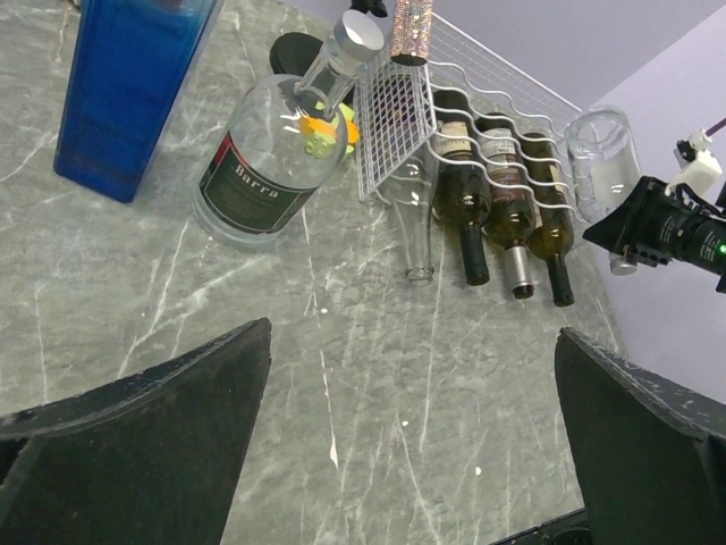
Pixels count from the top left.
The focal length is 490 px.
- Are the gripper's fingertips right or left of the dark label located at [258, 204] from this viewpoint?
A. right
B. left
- A.
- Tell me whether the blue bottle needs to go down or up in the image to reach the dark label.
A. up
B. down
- B.
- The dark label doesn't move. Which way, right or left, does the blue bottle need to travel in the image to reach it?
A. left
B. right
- B.
